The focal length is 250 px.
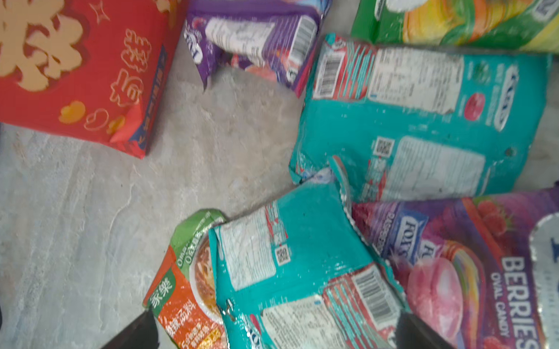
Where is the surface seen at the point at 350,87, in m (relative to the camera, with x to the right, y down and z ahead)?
(0.053, -0.061, 0.190)

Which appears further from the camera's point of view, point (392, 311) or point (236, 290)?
point (236, 290)

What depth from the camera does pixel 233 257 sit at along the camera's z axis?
21.9 centimetres

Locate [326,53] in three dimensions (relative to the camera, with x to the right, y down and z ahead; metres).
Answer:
(0.038, -0.093, 0.207)

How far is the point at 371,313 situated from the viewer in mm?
152

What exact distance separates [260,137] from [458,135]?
16.2cm

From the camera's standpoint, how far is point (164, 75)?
270 mm

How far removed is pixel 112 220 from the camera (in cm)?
29.4

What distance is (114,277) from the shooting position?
0.286 metres

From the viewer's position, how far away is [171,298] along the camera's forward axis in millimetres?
236

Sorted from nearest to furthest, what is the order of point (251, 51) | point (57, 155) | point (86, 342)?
point (251, 51) → point (86, 342) → point (57, 155)

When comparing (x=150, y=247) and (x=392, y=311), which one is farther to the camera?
(x=150, y=247)

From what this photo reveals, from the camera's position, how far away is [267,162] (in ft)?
0.791

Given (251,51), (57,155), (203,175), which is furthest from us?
(57,155)

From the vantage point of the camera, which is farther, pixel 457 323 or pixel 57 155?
pixel 57 155

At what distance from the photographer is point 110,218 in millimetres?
296

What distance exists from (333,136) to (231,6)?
0.143 metres

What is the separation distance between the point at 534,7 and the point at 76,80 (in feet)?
1.022

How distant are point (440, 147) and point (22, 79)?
0.900ft

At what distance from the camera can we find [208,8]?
0.754ft

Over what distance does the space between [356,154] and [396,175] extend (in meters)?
0.033

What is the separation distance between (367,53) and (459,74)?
0.065 m

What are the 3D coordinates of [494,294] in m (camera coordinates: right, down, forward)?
(0.133, 0.070, 0.150)
